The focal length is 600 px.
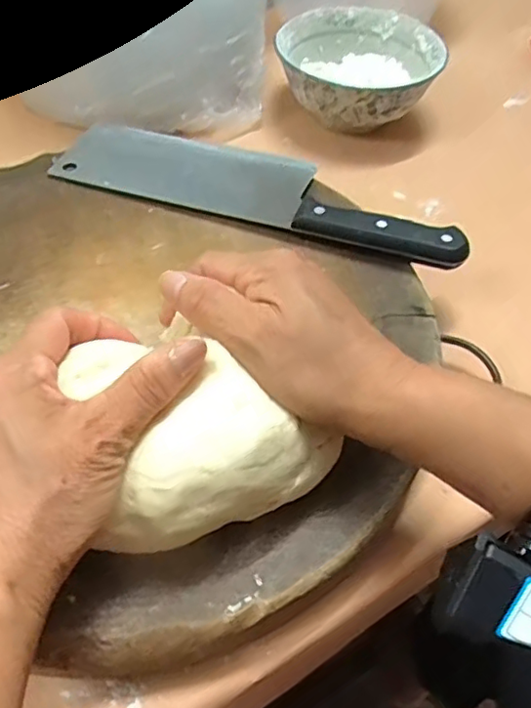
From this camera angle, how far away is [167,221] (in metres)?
0.407

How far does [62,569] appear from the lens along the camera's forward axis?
20.8 centimetres

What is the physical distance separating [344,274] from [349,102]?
19.3 centimetres

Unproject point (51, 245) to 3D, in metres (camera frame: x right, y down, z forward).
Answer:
(-0.138, -0.070, 0.388)

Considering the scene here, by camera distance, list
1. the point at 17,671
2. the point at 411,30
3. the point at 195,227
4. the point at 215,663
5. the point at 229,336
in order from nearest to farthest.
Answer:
the point at 17,671 → the point at 229,336 → the point at 215,663 → the point at 195,227 → the point at 411,30

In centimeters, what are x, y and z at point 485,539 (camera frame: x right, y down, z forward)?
(8.4, 7.1, 22.7)

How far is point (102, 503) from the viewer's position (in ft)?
0.714

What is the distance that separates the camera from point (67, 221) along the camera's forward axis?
0.403 m

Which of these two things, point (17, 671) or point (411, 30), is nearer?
point (17, 671)

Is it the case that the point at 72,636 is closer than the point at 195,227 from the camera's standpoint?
Yes

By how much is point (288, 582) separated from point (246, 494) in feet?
0.168

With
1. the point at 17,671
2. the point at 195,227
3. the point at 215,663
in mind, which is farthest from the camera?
the point at 195,227

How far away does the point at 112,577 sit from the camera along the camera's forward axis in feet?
0.848

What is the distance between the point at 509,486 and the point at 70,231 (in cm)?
30.9

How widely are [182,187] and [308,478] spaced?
247mm

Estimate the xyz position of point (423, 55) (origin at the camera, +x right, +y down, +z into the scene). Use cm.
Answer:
(14.5, -27.4, 55.4)

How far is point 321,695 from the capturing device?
853mm

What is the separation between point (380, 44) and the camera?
0.575 m

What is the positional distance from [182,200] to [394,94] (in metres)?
0.207

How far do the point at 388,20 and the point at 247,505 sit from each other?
0.510m

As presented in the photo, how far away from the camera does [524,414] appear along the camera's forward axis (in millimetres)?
232

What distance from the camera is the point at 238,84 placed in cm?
53.6

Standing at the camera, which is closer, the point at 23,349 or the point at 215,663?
the point at 23,349
